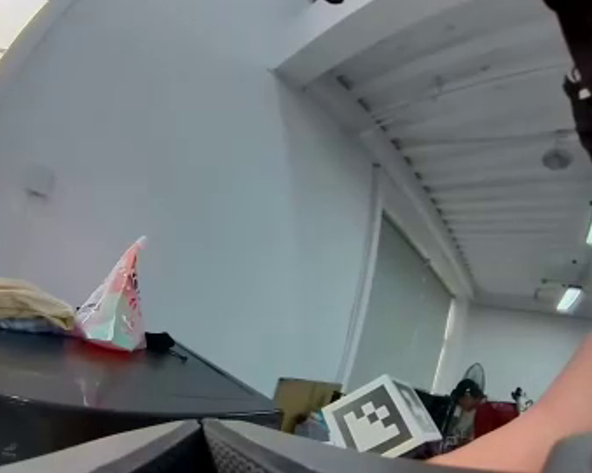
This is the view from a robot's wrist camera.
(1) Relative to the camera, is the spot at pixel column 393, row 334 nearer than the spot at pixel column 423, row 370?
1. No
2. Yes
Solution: 2
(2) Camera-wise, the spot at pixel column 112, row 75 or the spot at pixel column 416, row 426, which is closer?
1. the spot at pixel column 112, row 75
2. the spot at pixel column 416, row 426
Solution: 2
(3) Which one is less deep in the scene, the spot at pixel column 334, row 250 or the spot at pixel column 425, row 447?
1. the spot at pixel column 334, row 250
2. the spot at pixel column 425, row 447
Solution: 2
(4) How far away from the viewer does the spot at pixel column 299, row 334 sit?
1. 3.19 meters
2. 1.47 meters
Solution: 2
